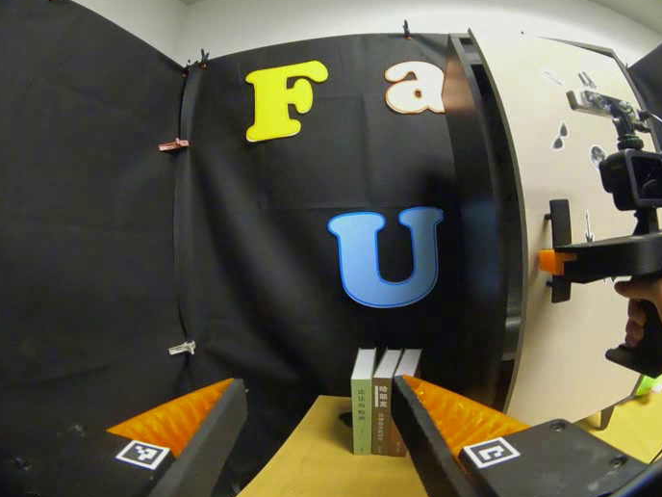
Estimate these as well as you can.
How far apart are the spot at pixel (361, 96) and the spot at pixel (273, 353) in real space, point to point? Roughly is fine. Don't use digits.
thirty-eight inches
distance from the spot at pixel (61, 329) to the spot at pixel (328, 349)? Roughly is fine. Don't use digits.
thirty inches
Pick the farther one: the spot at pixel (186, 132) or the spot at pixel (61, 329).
the spot at pixel (186, 132)
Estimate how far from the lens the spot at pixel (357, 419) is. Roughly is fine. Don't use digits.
twenty-two inches
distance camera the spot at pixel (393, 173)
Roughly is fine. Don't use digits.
thirty-four inches
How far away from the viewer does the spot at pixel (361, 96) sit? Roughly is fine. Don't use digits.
thirty-four inches
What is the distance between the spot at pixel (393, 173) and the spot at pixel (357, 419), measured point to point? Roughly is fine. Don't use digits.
twenty-nine inches
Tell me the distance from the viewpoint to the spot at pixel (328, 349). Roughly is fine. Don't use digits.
thirty-six inches
